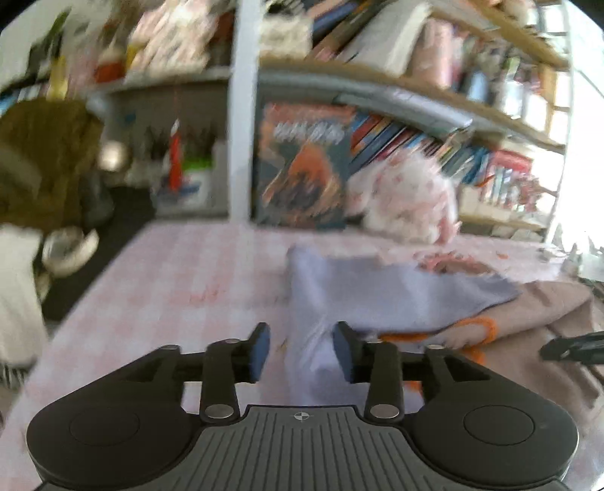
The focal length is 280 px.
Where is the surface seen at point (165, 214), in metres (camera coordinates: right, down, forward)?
(-0.295, -0.099, 0.549)

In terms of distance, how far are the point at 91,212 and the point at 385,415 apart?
483 mm

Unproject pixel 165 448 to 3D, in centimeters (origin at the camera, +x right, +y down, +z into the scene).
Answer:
(-2.8, 3.9, 4.4)

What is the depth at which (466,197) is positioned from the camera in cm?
62.0

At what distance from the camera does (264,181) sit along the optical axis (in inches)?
19.59

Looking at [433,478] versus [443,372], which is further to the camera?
[443,372]

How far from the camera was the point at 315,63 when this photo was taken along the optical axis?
0.433 metres

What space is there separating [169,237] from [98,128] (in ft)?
0.881

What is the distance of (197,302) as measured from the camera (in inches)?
12.10

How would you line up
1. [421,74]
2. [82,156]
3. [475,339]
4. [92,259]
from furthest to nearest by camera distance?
[421,74] > [82,156] > [92,259] > [475,339]

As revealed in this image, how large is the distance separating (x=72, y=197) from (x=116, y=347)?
0.894ft

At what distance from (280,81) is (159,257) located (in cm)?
45.6

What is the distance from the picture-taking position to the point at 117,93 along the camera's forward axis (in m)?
0.525

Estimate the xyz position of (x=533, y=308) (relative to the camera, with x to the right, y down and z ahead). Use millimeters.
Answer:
(299, 61, 273)

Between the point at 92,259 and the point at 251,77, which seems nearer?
the point at 92,259

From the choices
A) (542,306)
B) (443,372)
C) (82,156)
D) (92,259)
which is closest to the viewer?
(443,372)

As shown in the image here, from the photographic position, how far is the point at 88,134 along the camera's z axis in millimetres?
369

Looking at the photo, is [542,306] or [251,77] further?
[251,77]

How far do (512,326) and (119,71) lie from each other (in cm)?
81.3

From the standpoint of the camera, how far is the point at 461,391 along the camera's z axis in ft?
0.202

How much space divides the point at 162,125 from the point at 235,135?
377mm

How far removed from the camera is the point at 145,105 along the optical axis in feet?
2.095

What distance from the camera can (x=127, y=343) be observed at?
234mm
